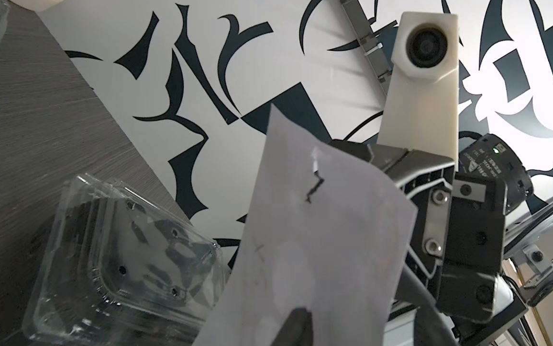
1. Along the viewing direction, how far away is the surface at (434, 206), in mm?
140 millimeters
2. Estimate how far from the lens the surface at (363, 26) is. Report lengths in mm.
575 millimeters
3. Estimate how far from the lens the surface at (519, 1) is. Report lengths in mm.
547 millimeters
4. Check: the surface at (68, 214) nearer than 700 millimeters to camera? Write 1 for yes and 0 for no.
1
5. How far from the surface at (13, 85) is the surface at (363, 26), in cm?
50.6 centimeters
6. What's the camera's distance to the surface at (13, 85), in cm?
46.6 centimeters
